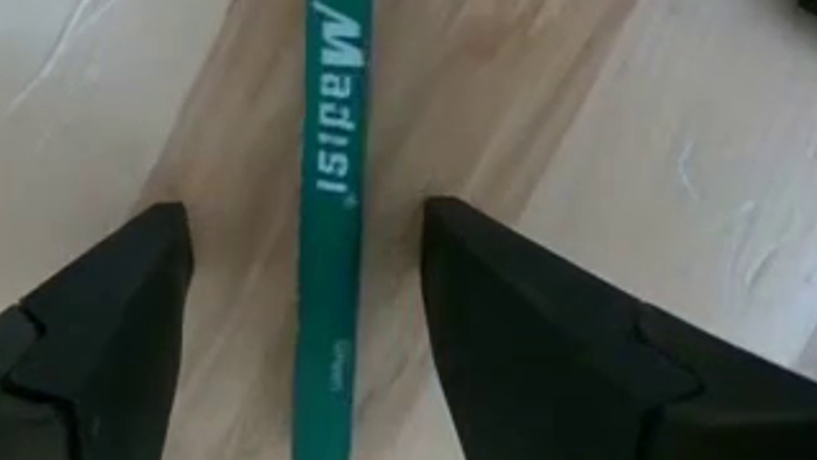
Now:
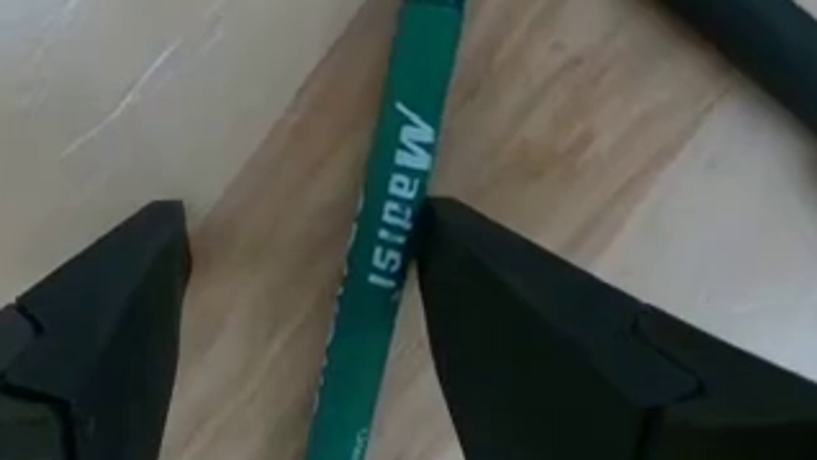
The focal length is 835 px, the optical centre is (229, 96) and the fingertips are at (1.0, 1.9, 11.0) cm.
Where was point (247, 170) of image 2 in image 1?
[191, 101]
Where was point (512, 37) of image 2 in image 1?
out of view
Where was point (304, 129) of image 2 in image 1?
[240, 47]
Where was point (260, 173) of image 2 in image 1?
[204, 101]
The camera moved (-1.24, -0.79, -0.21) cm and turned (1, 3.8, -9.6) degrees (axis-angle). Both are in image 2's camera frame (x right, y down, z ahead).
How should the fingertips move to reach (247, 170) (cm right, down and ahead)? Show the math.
In image 1: (191, 101)
Lens distortion: small
With the camera's turn undone = (191, 101) rotated by (-1, -3.8, 9.6) degrees = (134, 104)
Disparity in x = 134 - 247 = -113 px
Pixels from centre = 134 - 229 = -95 px
Depth = (focal length * move right - pixels from centre * move ahead) / disparity = (835 * (-1.24) - (-95) * (-0.21)) / (-113) = (-1035.4 - 19.95) / (-113) = -1055.35 / (-113) = 9.3 cm
Right of the camera = (x - centre x) * depth / focal length = (247 - 229) * 9.3 / 835 = 0.2 cm
Down from the camera = (y - centre y) * depth / focal length = (170 - 96) * 9.3 / 835 = 0.8 cm
From the fingertips = (right, down, depth) - fingertips = (0.2, 0.8, 9.3) - (1.0, 1.9, 11.0) = (-0.8, -1.1, -1.7) cm
Would the fingertips close on that exact spot? maybe
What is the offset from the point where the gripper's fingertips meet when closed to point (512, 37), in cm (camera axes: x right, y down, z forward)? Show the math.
In image 1: out of view, so can't triangulate
Depth ≈ 9.3 cm
Right of the camera = (x - centre x) * depth / focal length = (512 - 229) * 9.3 / 835 = 3.2 cm
Down from the camera = (y - centre y) * depth / focal length = (37 - 96) * 9.3 / 835 = -0.7 cm
From the fingertips = (right, down, depth) - fingertips = (3.2, -0.7, 9.3) - (1.0, 1.9, 11.0) = (2.2, -2.6, -1.7) cm
Would the fingertips close on that exact spot? no
